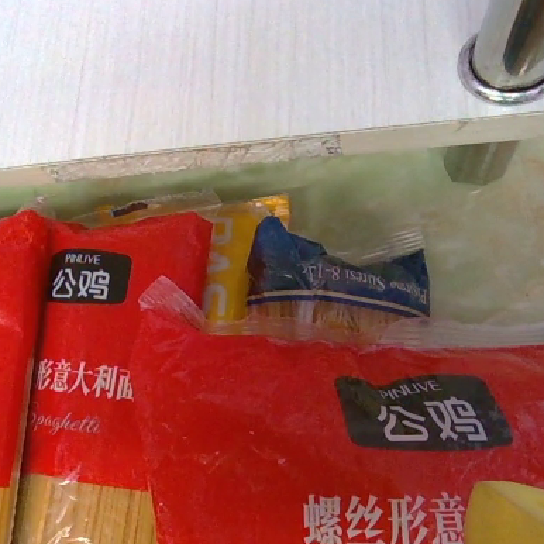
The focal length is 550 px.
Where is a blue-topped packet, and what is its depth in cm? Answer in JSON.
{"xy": [334, 274], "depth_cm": 20.1}
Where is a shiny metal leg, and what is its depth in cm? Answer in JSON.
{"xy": [527, 19], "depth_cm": 14.9}
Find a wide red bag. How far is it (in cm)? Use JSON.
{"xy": [384, 499], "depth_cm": 14.2}
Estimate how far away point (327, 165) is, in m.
0.25
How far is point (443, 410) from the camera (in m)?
0.16
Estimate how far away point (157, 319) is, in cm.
16.7
